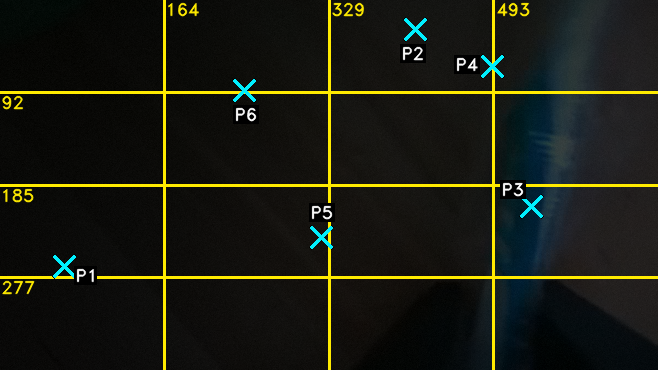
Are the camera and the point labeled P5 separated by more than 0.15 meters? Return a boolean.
false
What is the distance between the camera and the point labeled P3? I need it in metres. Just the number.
0.101
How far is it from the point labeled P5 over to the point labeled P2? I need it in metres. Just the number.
0.035
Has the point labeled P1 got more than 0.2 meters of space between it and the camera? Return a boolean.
false
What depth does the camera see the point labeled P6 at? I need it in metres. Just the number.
0.109
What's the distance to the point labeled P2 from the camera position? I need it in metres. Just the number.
0.104
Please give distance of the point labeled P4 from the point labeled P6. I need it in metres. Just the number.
0.037
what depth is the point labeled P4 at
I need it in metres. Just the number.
0.103
